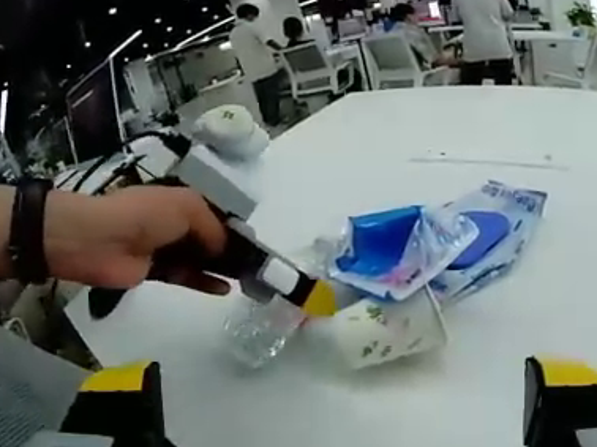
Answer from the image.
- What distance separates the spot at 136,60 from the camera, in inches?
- That's 186.6 inches.
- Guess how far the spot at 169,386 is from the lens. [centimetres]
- Close to 30.6 centimetres.
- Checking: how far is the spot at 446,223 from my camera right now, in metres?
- I'd say 0.242 metres.
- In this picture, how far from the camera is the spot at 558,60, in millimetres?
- I'd say 1864 millimetres.
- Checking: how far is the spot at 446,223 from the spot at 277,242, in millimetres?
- Looks like 276 millimetres.
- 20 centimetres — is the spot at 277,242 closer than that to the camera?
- No.
